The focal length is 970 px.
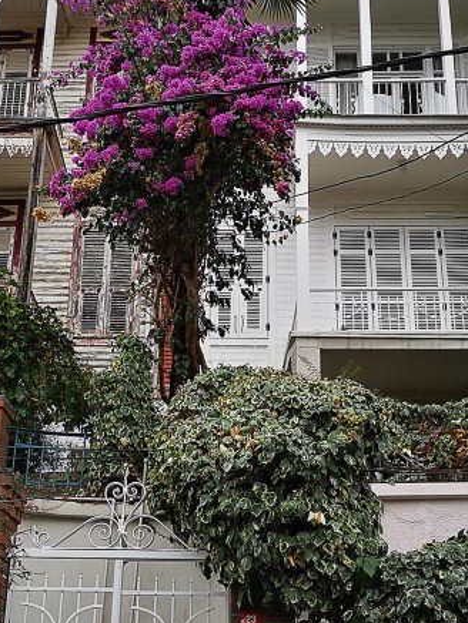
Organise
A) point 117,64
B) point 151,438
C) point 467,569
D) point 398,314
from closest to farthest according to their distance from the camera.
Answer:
1. point 467,569
2. point 151,438
3. point 117,64
4. point 398,314

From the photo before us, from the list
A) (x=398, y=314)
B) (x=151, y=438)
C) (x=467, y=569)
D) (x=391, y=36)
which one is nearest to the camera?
(x=467, y=569)

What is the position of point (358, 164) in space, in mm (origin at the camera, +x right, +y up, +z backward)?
(2077, 2435, -16611)

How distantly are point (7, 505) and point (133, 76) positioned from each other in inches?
219

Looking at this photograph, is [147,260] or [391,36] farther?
[391,36]

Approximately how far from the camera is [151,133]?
1013cm

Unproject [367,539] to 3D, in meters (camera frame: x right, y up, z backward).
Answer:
(0.87, -1.49, -6.24)

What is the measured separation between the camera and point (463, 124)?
16.1 metres

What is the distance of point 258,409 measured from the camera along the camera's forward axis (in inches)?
263

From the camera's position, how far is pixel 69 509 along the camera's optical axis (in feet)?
24.4

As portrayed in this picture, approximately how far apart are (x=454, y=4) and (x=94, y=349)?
9215 millimetres

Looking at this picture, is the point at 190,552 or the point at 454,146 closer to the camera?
the point at 190,552

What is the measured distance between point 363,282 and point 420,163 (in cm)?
214

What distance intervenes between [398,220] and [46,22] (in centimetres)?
714

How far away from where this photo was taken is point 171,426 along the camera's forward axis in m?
7.21

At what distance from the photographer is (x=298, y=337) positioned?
48.1 feet

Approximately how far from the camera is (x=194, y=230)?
419 inches

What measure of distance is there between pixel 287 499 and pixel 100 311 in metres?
10.3

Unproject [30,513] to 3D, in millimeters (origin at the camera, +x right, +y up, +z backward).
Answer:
(-1582, -1574, -7341)

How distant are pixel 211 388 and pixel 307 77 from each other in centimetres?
256

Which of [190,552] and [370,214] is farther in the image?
[370,214]

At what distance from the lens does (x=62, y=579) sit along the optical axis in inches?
258

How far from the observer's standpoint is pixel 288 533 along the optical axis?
6164 millimetres
